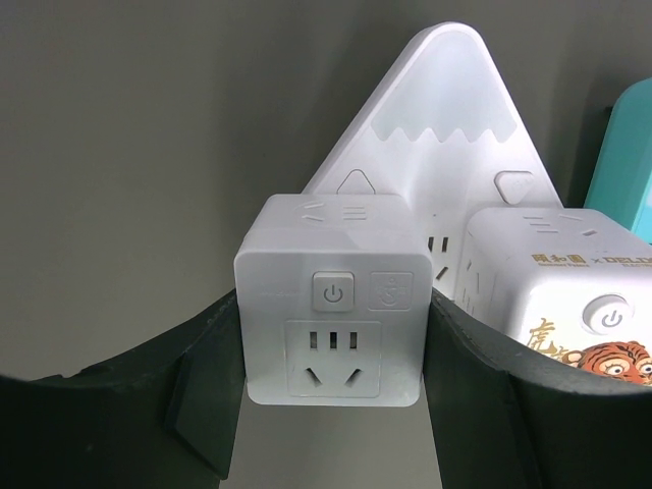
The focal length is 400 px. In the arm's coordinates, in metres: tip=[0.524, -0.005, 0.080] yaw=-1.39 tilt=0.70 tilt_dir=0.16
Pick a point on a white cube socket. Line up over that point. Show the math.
White cube socket: at (333, 269)
Spot straight below the gripper: (333, 296)
Gap right in the picture ≈ 0.000 m
Gap up in the picture ≈ 0.017 m
Picture right, in the arm's axes = (cos(yaw), sin(yaw)) = (cos(-1.39), sin(-1.39)) = (0.180, -0.984)
Picture up, in the arm's axes = (-sin(yaw), cos(yaw)) = (0.984, 0.180)
Move = gap right × picture right + gap up × picture up = 0.000 × (0.180, -0.984) + 0.017 × (0.984, 0.180) = (0.017, 0.003) m
Target = tip + move = (0.524, -0.005) + (0.017, 0.003) = (0.541, -0.002) m
Length of the move = √(0.017² + 0.003²) = 0.017 m
Lined up before moving (within 0.02 m)? 0.017 < 0.02, so yes
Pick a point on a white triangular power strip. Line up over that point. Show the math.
White triangular power strip: at (438, 138)
Spot straight below the gripper: (333, 296)
Gap right in the picture ≈ 0.046 m
Gap up in the picture ≈ 0.061 m
Picture right, in the arm's axes = (cos(yaw), sin(yaw)) = (cos(-1.39), sin(-1.39)) = (0.180, -0.984)
Picture up, in the arm's axes = (-sin(yaw), cos(yaw)) = (0.984, 0.180)
Move = gap right × picture right + gap up × picture up = 0.046 × (0.180, -0.984) + 0.061 × (0.984, 0.180) = (0.068, -0.034) m
Target = tip + move = (0.524, -0.005) + (0.068, -0.034) = (0.592, -0.039) m
Length of the move = √(0.068² + (-0.034)²) = 0.076 m
Lined up before moving (within 0.02 m)? 0.076 ≥ 0.02, so no
